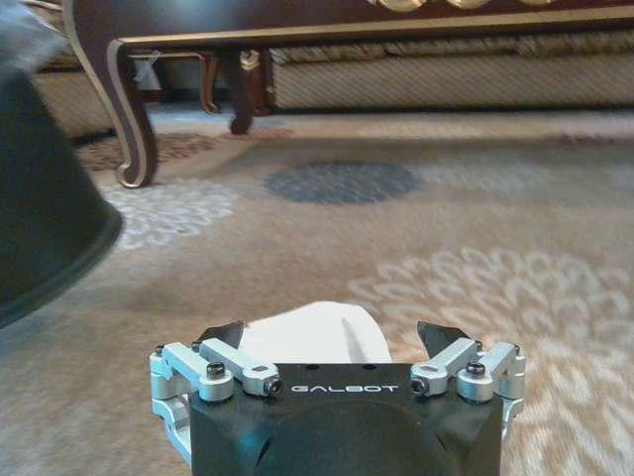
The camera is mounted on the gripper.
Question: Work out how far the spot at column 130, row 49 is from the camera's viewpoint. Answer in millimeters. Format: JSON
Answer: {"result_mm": 800}

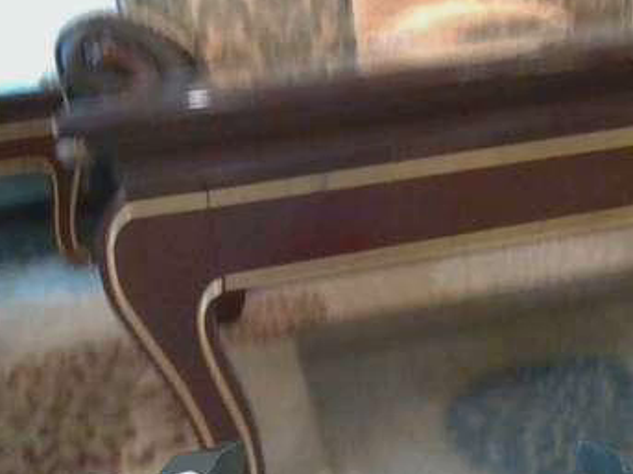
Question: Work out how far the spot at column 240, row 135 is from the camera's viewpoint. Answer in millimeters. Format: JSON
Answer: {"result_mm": 734}

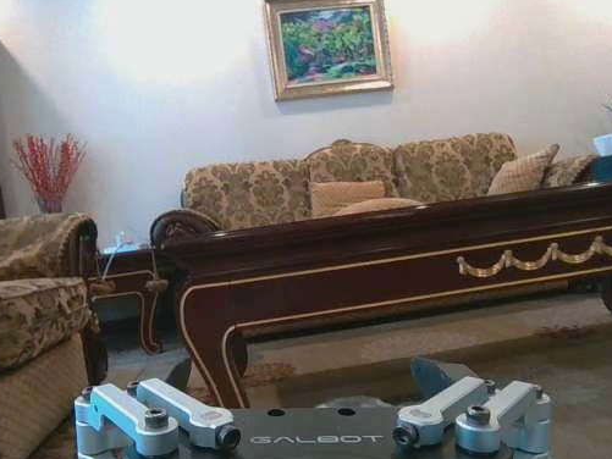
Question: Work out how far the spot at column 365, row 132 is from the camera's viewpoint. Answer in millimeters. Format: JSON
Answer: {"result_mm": 3268}

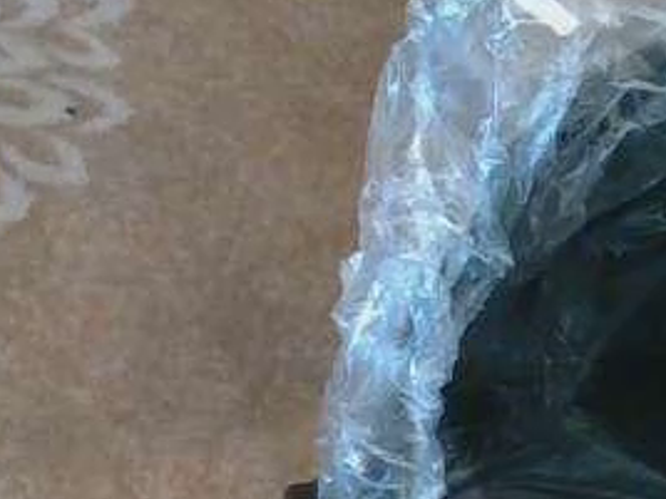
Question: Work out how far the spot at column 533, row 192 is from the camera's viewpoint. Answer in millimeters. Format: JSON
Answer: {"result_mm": 171}

